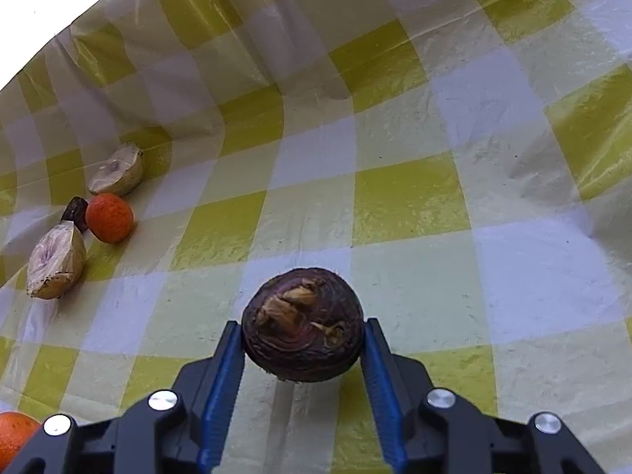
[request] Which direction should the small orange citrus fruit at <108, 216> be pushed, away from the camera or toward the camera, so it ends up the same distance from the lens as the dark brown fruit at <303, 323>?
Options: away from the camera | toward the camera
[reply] toward the camera
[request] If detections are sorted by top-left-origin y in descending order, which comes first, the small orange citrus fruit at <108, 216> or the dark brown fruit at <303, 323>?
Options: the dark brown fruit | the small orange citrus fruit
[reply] the dark brown fruit
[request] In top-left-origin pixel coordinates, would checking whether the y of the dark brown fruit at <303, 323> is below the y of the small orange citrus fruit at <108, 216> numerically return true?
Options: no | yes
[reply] no
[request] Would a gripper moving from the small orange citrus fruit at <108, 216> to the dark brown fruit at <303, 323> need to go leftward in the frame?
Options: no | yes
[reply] no
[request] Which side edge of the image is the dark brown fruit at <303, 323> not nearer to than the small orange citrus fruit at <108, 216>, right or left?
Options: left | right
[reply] left
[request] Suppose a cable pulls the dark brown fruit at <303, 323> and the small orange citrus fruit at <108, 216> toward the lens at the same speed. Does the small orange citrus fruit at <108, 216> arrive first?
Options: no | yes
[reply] no
